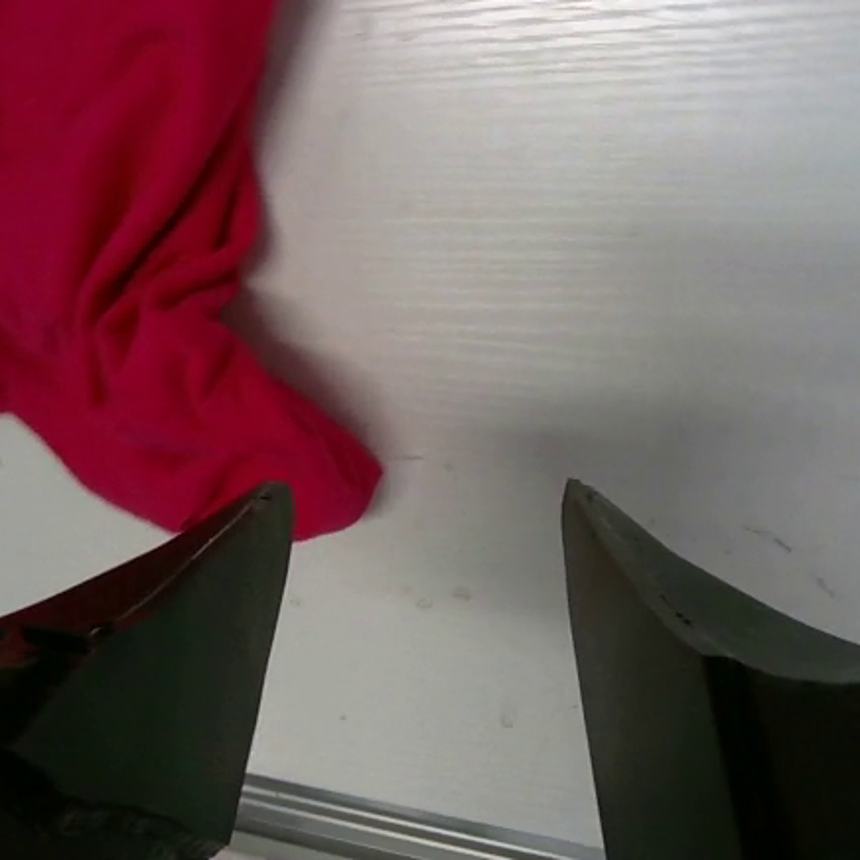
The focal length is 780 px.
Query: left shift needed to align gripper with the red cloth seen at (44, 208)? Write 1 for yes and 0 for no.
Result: 1
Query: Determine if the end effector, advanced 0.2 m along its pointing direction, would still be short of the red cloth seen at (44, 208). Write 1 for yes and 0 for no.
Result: 0
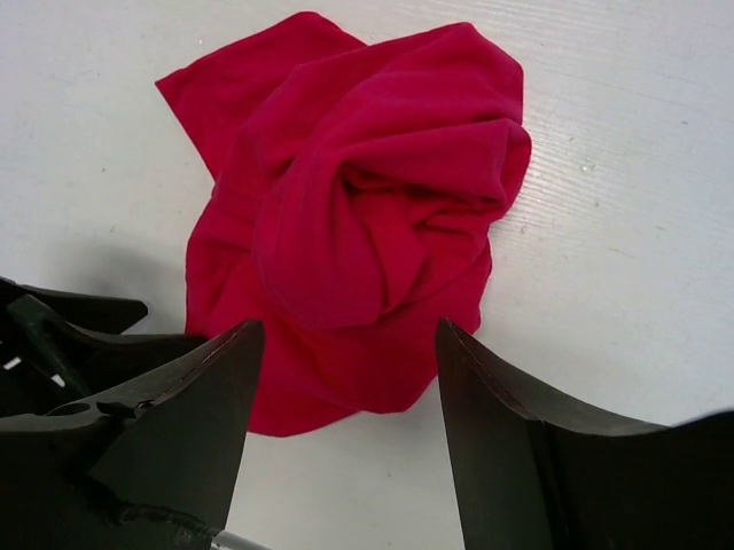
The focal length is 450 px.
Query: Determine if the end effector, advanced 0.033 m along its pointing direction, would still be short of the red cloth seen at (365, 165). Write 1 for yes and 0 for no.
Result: 1
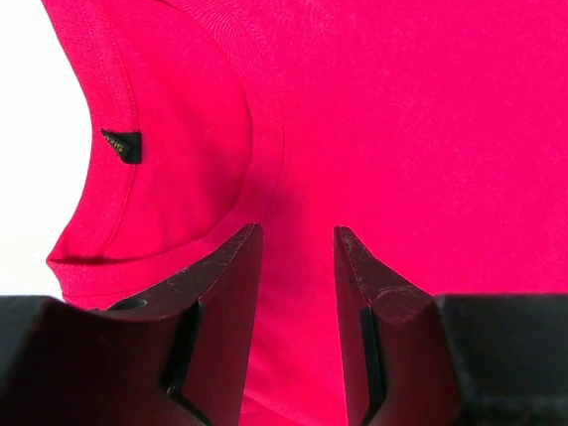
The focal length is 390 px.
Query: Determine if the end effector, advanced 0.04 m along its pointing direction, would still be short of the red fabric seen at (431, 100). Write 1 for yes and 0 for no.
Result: 1
